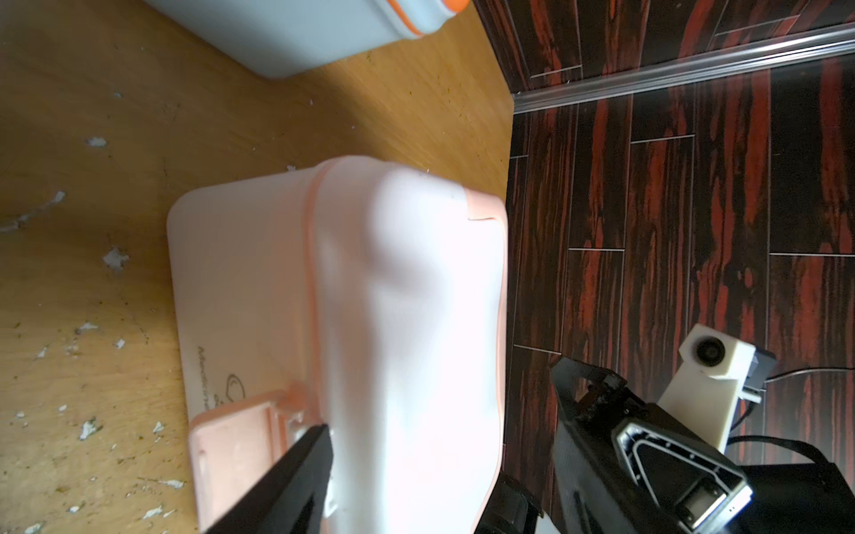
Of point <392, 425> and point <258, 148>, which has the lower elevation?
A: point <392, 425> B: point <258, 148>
B
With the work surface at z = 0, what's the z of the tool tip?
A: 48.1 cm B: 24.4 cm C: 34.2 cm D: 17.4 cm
D
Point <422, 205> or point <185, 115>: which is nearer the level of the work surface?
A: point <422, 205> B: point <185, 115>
B
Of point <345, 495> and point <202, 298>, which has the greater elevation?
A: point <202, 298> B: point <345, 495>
B
